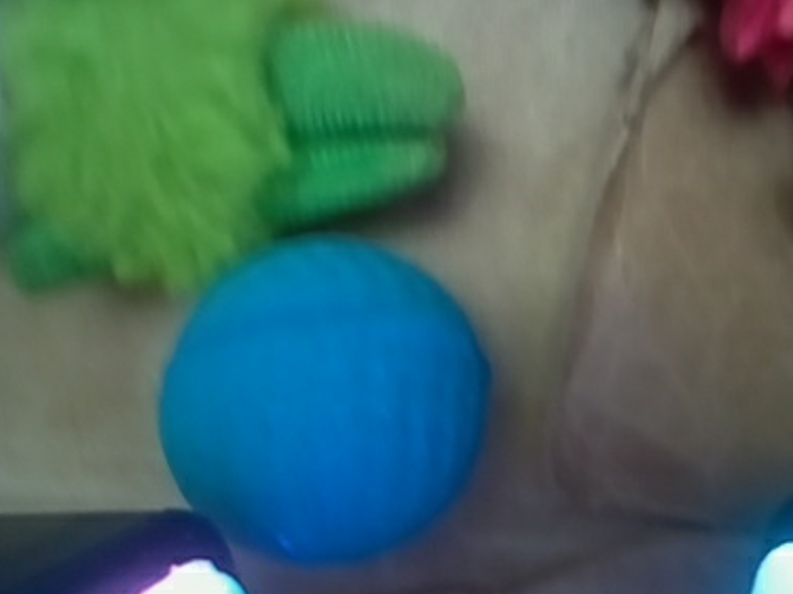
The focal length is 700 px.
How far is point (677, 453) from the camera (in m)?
0.10
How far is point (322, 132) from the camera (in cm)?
8.0
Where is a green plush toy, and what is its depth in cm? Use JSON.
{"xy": [157, 106], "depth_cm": 7.4}
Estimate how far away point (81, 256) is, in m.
0.08
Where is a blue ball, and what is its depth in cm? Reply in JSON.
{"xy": [326, 398], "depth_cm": 7.7}
